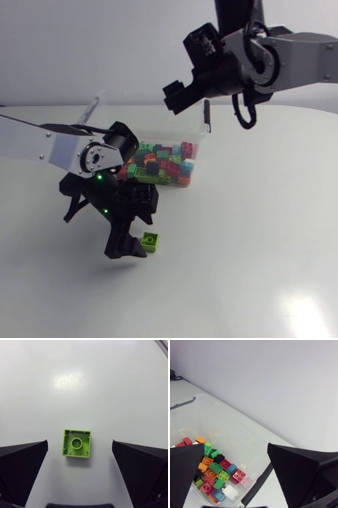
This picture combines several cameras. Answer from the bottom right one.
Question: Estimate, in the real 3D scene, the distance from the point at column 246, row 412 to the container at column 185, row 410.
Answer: 373 mm

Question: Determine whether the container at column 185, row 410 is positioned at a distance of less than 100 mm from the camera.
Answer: no

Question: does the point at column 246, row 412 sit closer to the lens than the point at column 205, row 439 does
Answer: no

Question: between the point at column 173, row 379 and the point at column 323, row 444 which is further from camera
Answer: the point at column 173, row 379

